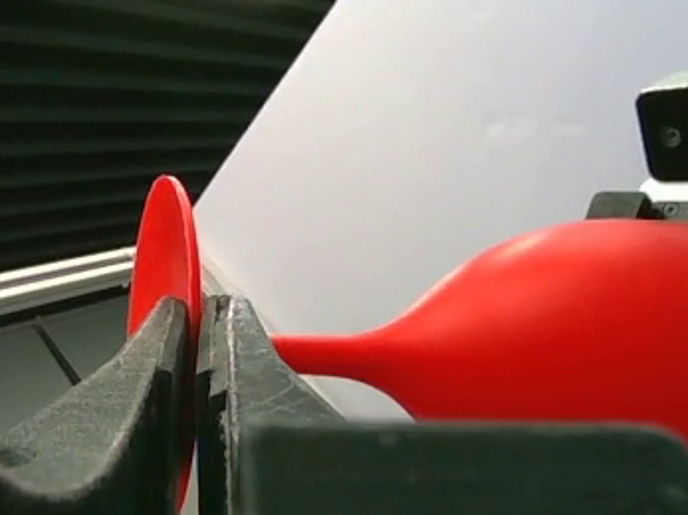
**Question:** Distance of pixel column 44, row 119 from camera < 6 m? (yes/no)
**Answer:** Yes.

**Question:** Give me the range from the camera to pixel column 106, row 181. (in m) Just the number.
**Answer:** 3.1

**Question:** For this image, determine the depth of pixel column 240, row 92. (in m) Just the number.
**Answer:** 3.3

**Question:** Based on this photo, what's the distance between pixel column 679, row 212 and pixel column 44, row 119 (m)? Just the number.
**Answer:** 2.5

